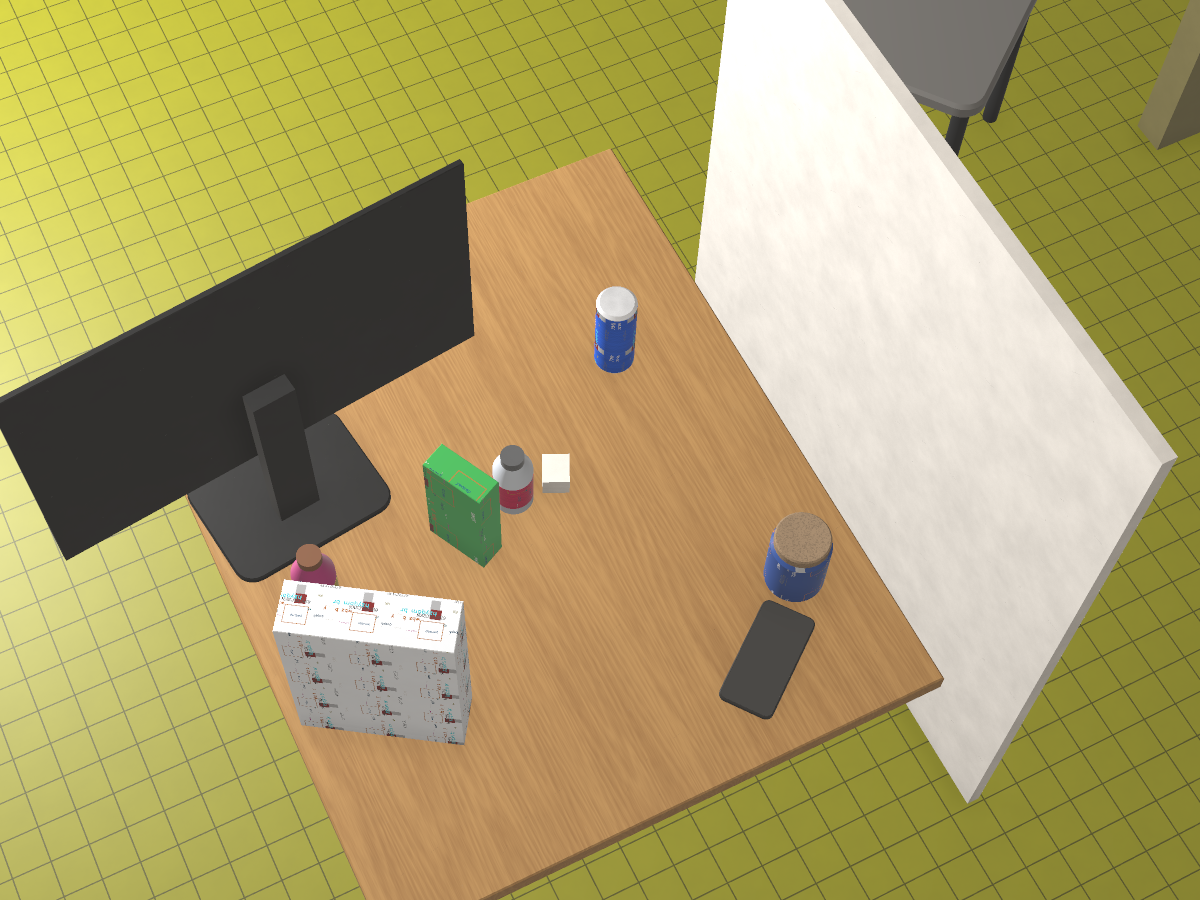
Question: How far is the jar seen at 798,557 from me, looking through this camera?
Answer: Close to 2.30m.

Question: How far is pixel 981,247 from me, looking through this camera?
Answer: Close to 2.20m.

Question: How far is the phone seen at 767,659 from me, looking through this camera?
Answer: Close to 2.34m.

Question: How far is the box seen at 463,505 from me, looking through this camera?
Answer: Close to 2.29m.

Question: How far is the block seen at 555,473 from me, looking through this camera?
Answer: Close to 2.44m.

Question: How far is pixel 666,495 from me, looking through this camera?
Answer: Close to 2.46m.

